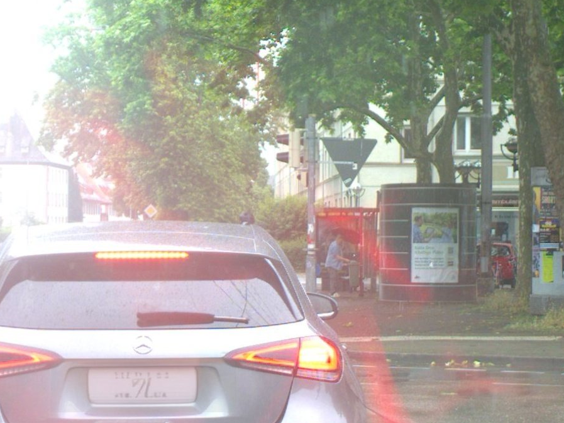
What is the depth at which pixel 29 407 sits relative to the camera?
25.7 ft

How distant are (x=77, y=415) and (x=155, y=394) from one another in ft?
0.99

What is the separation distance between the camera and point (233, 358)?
783cm

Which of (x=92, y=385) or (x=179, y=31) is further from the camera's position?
(x=179, y=31)

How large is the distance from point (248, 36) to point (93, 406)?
49.2 metres

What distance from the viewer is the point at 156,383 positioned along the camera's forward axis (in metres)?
7.94

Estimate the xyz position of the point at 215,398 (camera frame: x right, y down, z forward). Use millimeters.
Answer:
(-243, 682, 7914)

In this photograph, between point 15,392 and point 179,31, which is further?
point 179,31

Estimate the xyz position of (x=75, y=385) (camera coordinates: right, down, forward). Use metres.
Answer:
(-0.75, 0.63, 7.84)

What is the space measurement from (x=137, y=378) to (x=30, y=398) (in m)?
0.40

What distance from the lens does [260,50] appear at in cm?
5898

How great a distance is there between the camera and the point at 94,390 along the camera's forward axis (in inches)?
310

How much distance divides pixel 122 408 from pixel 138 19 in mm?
53561

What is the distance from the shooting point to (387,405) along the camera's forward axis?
310 inches

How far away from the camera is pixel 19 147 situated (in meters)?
7.92

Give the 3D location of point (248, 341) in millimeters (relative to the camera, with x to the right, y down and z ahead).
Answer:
(-122, 477, 7935)

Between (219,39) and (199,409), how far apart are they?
5351 cm

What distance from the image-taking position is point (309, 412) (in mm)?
7933

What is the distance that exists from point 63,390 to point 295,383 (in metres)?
0.85

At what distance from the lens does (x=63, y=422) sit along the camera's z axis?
7.83 meters
